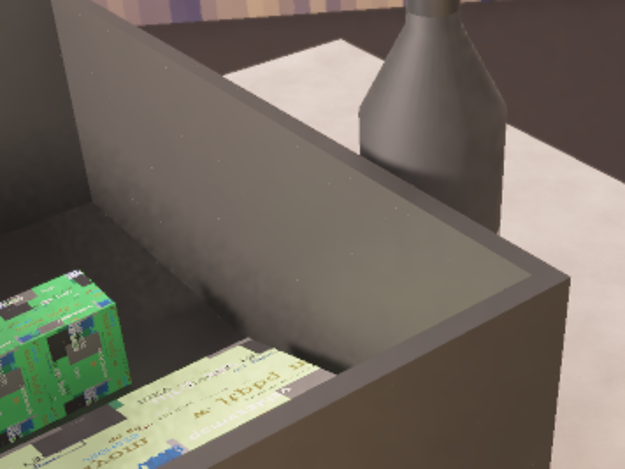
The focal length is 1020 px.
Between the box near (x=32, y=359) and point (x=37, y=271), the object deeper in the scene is point (x=37, y=271).
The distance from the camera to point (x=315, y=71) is 1252 mm.
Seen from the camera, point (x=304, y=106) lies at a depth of 1171 mm.
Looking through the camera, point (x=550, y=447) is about 545 mm away.
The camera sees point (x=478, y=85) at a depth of 587 mm.
